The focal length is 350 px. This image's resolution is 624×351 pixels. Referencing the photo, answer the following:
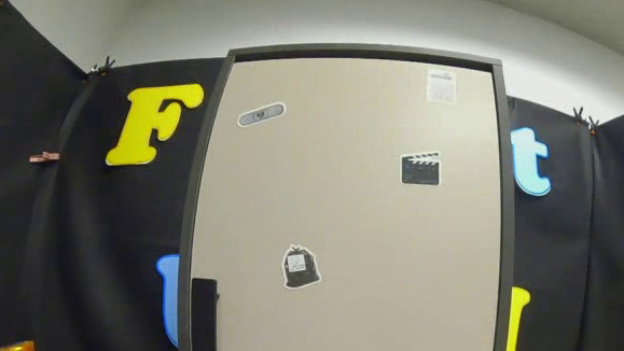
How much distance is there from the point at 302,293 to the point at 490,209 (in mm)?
237

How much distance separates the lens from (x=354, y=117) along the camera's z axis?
419 millimetres

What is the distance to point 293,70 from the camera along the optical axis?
18.25 inches

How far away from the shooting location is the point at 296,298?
1.135 feet

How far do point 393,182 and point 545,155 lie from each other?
96.7 centimetres

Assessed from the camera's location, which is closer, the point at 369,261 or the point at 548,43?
the point at 369,261

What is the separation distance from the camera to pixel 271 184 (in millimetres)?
399

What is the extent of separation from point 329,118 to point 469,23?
1581 mm

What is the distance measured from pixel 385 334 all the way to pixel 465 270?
118 mm

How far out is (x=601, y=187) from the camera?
0.76 meters

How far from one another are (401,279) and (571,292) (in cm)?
81.9

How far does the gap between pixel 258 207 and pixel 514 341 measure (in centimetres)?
103.0

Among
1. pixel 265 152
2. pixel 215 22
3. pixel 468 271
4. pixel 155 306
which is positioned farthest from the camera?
pixel 215 22

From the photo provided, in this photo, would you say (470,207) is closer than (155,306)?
Yes

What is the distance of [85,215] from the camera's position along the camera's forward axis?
881 mm

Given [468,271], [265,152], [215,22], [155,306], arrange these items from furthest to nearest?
[215,22]
[155,306]
[265,152]
[468,271]

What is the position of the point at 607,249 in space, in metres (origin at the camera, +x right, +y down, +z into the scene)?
(0.787, 0.170, 0.658)

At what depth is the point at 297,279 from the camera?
353 millimetres

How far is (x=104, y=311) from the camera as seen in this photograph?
78.5cm

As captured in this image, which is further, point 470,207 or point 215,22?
point 215,22

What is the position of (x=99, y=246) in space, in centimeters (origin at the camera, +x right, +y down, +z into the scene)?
(-63.1, 17.7, 85.7)

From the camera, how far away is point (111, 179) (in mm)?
942

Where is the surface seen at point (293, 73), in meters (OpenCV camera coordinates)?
(-0.030, -0.161, 0.461)
